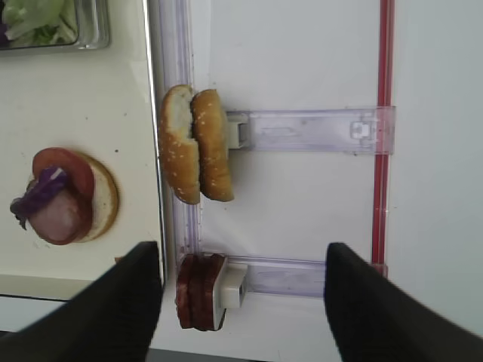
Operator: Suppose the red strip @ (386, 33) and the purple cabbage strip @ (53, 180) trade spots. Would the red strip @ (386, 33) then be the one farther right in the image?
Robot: No
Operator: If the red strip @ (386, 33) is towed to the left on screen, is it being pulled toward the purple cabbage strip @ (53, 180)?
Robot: Yes
